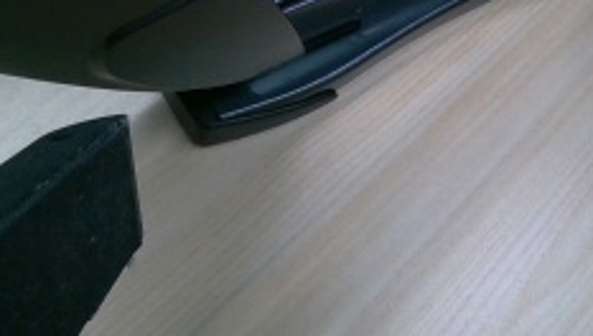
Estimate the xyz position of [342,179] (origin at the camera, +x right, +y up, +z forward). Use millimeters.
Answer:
(16, -4, 186)

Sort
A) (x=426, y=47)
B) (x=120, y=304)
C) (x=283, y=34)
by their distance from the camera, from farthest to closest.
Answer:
(x=426, y=47) > (x=120, y=304) > (x=283, y=34)

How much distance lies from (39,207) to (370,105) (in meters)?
0.14

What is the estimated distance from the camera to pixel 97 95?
0.606ft

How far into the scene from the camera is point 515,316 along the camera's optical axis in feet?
0.58

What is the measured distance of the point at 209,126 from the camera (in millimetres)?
175

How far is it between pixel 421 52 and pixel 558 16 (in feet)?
0.23

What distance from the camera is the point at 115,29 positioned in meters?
0.10

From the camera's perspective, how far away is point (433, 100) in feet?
0.66

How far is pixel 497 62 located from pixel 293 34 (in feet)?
0.34

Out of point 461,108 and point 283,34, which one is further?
point 461,108

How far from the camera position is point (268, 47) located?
0.14 meters

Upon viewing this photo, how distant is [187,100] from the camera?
0.17m

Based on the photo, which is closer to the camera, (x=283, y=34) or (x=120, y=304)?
(x=283, y=34)

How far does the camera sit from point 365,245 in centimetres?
18.0

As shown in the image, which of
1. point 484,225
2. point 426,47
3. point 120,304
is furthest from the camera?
point 426,47

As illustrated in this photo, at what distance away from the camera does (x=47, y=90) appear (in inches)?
7.21

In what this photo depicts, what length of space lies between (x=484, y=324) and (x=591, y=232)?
2.19 inches

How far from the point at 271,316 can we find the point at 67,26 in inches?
4.09

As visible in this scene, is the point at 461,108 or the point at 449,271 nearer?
the point at 449,271

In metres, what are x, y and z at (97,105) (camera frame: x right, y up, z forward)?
(-0.063, 0.020, 0.184)

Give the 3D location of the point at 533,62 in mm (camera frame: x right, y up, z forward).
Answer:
(96, 43, 211)
